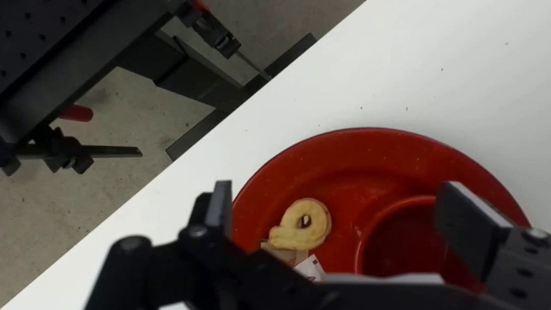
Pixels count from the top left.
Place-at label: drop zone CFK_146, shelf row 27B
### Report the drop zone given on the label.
The drop zone is CFK_146.

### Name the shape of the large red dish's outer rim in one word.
Round

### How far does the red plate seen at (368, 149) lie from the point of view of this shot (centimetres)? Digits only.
31.0

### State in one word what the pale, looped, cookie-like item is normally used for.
Eating

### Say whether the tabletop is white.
Yes, the tabletop is white.

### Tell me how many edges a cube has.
Twelve edges

